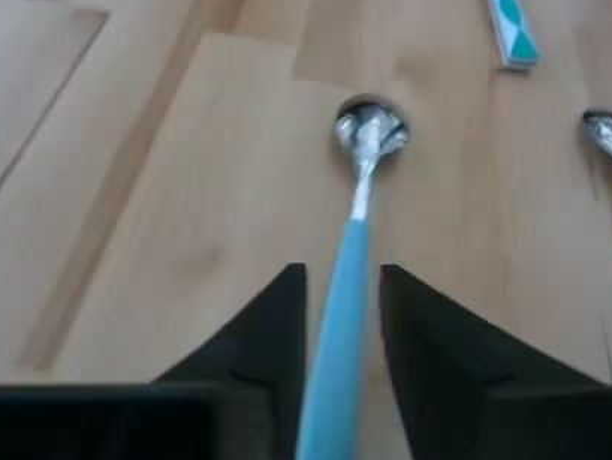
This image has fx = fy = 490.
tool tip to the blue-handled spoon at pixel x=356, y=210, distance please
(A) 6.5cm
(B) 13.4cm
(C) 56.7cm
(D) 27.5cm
(A)
